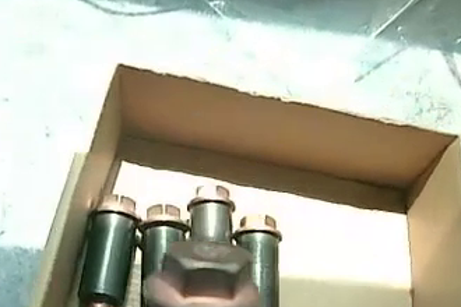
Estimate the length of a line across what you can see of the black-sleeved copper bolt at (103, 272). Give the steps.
True size ≈ 1.7 cm
Opposite edges: (83, 269), (127, 276)
Apparent size = sqrt((127 - 83)^2 + (276 - 269)^2) = 45 px
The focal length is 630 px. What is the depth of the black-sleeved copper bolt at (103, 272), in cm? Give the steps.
Distance = focal length * true size / apparent size = 630 * 1.7 / 45 = 23.8 cm
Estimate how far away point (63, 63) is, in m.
0.306
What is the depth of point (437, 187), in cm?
27.1
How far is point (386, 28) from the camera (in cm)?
34.6
